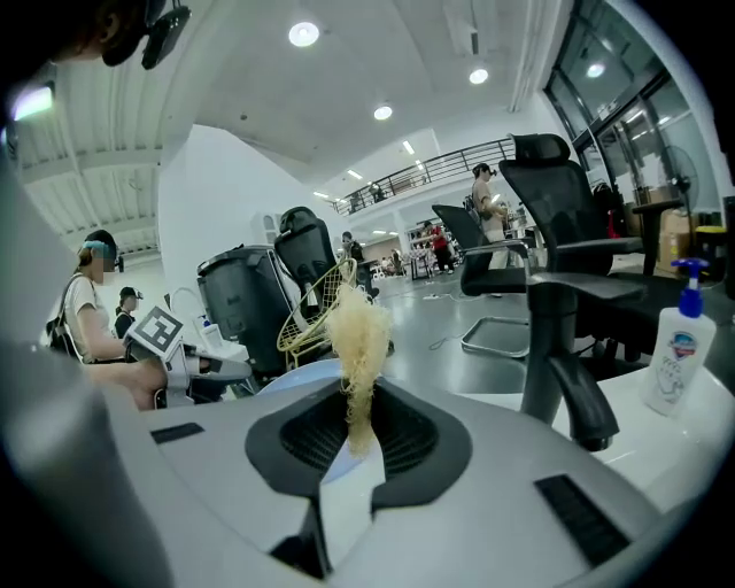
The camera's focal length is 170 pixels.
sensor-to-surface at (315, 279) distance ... 44.5 inches
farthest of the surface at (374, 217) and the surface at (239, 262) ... the surface at (374, 217)
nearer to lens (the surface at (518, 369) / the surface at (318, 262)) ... the surface at (518, 369)
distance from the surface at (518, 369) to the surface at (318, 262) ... 51.6 inches
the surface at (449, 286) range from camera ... 108.6 inches
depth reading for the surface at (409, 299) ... 106.8 inches
